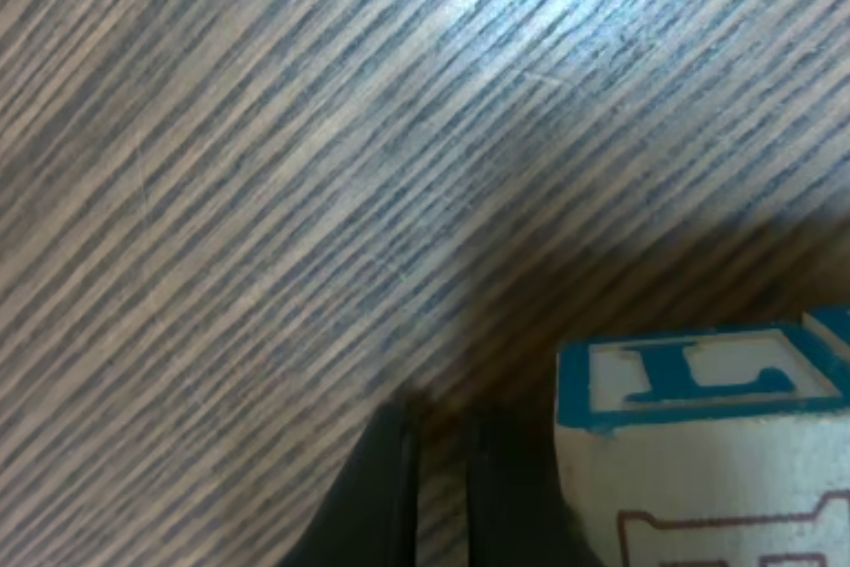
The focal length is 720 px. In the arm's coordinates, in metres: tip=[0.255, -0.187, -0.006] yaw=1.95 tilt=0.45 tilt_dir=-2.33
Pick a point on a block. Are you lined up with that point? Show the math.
Block: pixel (731, 462)
Spot straight below the gripper: (435, 430)
Offset right in the picture ≈ 0.033 m
Offset up in the picture ≈ 0.010 m, ignoring height (the point only appears below the landing spot because of the viewpoint)
Picture right, in the arm's axes = (cos(yaw), sin(yaw)) = (cos(1.95), sin(1.95)) = (-0.370, 0.929)
Picture up, in the arm's axes = (-sin(yaw), cos(yaw)) = (-0.929, -0.370)
Move = offset right * picture right + offset up * picture up = 0.033 * (-0.370, 0.929) + 0.010 * (-0.929, -0.370) = (-0.022, 0.027) m
Goal = tip + move = (0.255, -0.187) + (-0.022, 0.027) = (0.233, -0.160) m
Distance to move = sqrt((-0.022)^2 + 0.027^2) = 0.035 m
Lined up (within 0.02 m)? 0.035 >= 0.02, so no
